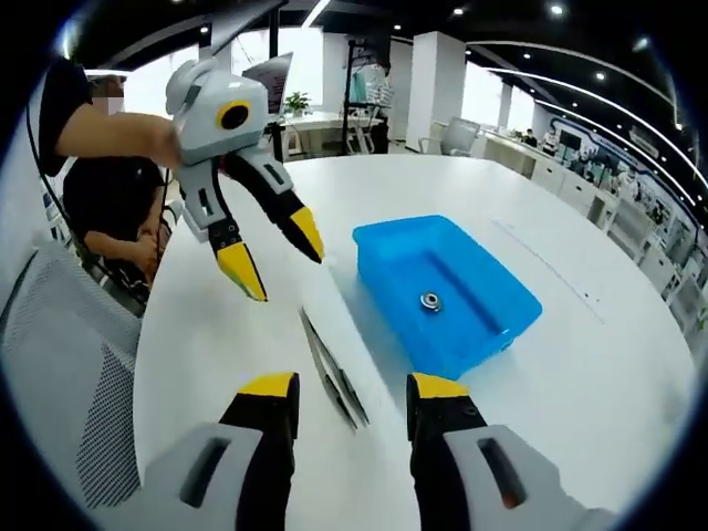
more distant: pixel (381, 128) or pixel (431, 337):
Pixel (381, 128).
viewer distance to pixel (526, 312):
16.8 cm.
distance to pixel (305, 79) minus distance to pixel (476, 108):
-70.1 cm.
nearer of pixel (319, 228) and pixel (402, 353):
Pixel (402, 353).
